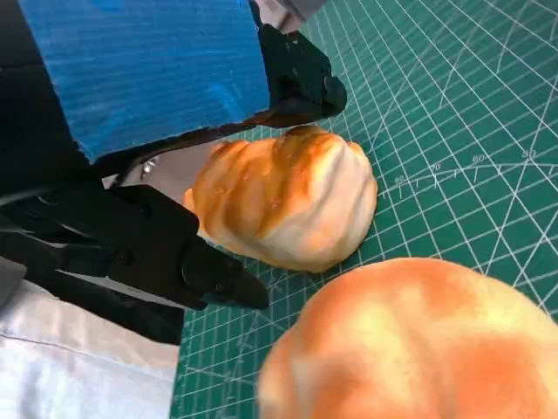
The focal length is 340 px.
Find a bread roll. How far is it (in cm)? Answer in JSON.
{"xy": [288, 201], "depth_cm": 12.6}
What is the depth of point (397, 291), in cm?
7.6
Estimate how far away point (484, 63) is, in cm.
15.5
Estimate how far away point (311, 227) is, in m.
0.130
